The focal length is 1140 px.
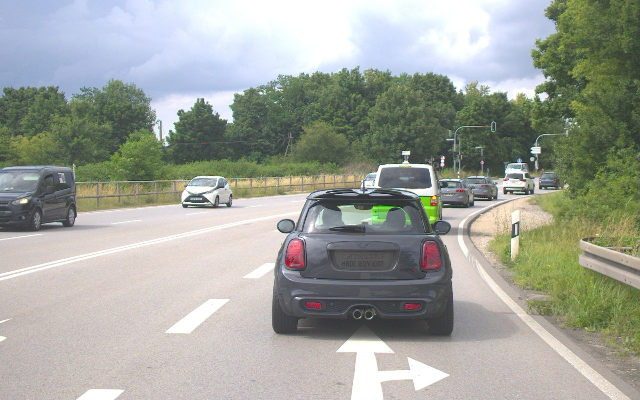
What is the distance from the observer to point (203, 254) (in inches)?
885

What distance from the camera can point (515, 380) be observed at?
29.0 feet

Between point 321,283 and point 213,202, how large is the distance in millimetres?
42357

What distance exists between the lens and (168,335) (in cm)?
1105

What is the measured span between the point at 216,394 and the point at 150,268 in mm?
10715

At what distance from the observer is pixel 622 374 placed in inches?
359

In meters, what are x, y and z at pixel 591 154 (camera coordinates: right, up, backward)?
(6.90, 1.04, -28.82)

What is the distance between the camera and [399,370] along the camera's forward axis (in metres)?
9.20

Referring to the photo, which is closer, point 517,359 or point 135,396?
point 135,396

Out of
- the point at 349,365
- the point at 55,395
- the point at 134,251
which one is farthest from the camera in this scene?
the point at 134,251

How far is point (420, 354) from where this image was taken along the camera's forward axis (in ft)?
32.9

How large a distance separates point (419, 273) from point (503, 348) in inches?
45.1

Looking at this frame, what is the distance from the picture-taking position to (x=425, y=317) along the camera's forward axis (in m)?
9.97

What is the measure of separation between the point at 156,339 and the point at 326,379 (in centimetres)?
257

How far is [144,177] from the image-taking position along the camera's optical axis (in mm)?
66695

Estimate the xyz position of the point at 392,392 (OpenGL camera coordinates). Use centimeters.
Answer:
(54, -141, -822)

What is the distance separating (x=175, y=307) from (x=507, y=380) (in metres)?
5.54

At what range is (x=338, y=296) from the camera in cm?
1008

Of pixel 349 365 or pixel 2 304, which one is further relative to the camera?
pixel 2 304

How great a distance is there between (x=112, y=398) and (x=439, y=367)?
2.91m

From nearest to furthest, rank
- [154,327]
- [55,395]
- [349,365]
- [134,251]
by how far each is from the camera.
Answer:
[55,395] → [349,365] → [154,327] → [134,251]

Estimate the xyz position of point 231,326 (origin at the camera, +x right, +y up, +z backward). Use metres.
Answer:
(-0.89, -1.34, -11.79)

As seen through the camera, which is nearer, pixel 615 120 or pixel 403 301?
pixel 403 301
